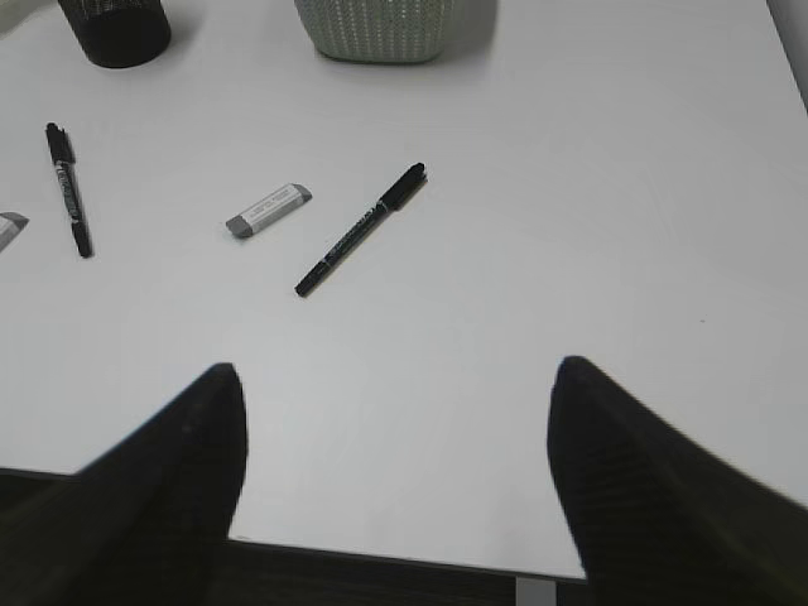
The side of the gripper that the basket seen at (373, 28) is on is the left.
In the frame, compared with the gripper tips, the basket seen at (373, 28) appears higher.
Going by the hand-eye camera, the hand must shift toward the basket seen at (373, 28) up.
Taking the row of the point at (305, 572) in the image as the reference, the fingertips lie above it.
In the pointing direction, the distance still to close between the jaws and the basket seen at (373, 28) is 44 cm.
